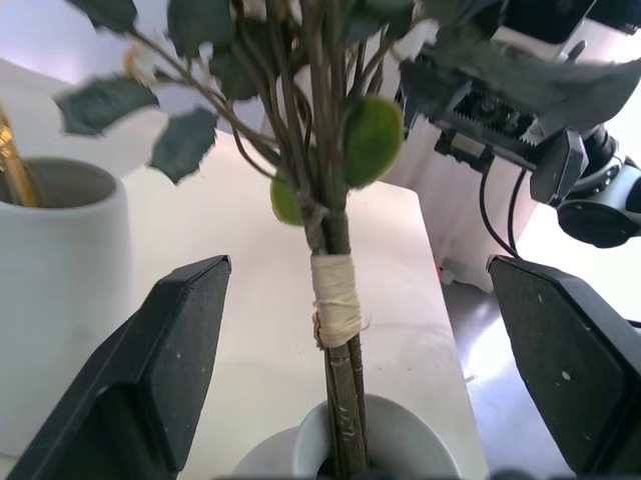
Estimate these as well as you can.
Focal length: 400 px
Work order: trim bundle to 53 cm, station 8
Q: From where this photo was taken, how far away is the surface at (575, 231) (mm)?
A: 355
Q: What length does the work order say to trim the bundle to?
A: 53 cm
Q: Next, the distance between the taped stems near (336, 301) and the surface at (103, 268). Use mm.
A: 124
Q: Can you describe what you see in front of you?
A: A bunch of leafy artificial-looking stems bound with pale tape stands in a white container on a white table between two dark gripper fingers, with another white container at the left and dark robotic equipment in the background.
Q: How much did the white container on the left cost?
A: I can't tell that from the photo.
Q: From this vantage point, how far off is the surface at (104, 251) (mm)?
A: 171
